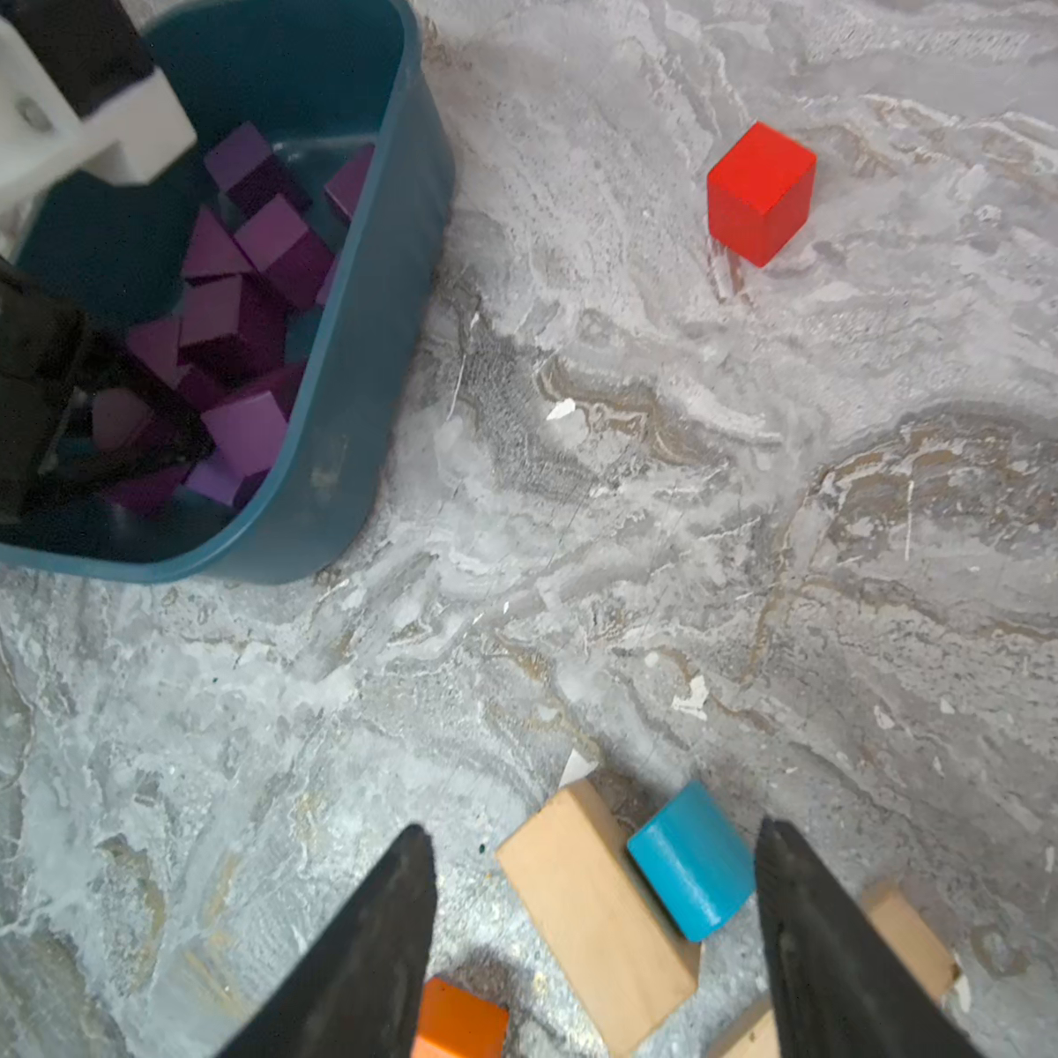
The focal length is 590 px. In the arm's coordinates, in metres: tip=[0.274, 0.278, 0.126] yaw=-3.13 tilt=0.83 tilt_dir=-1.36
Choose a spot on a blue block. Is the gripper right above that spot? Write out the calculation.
Blue block: at (693, 866)
Where the gripper would land: (667, 810)
Error right in the image ≈ 0.007 m
Error up in the image ≈ -0.014 m
Image right, in the arm's axes = (cos(yaw), sin(yaw)) = (cos(-3.13), sin(-3.13)) = (-1.000, -0.012)
Image up, in the arm's axes = (-sin(yaw), cos(yaw)) = (0.012, -1.000)
Move = error right × image right + error up × image up = 0.007 × (-1.000, -0.012) + (-0.014) × (0.012, -1.000) = (-0.007, 0.014) m
Target = tip + move = (0.274, 0.278) + (-0.007, 0.014) = (0.267, 0.292) m
Distance to move = √((-0.007)² + 0.014²) = 0.016 m
Lined up (within 0.02 m)? 0.016 < 0.02, so yes
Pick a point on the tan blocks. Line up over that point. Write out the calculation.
Tan blocks: at (595, 926)
Where the gripper would land: (667, 810)
Error right in the image ≈ -0.021 m
Error up in the image ≈ -0.029 m
Image right, in the arm's axes = (cos(yaw), sin(yaw)) = (cos(-3.13), sin(-3.13)) = (-1.000, -0.012)
Image up, in the arm's axes = (-sin(yaw), cos(yaw)) = (0.012, -1.000)
Move = error right × image right + error up × image up = -0.021 × (-1.000, -0.012) + (-0.029) × (0.012, -1.000) = (0.021, 0.029) m
Target = tip + move = (0.274, 0.278) + (0.021, 0.029) = (0.295, 0.307) m
Distance to move = √(0.021² + 0.029²) = 0.036 m
Lined up to begin with (within 0.02 m)? 0.036 ≥ 0.02, so no
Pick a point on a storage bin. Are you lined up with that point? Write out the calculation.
Storage bin: at (386, 350)
Where the gripper would land: (667, 810)
Error right in the image ≈ -0.109 m
Error up in the image ≈ 0.158 m
Image right, in the arm's axes = (cos(yaw), sin(yaw)) = (cos(-3.13), sin(-3.13)) = (-1.000, -0.012)
Image up, in the arm's axes = (-sin(yaw), cos(yaw)) = (0.012, -1.000)
Move = error right × image right + error up × image up = -0.109 × (-1.000, -0.012) + 0.158 × (0.012, -1.000) = (0.111, -0.157) m
Target = tip + move = (0.274, 0.278) + (0.111, -0.157) = (0.385, 0.121) m
Distance to move = √(0.111² + (-0.157)²) = 0.192 m
Lined up (within 0.02 m)? 0.192 ≥ 0.02, so no
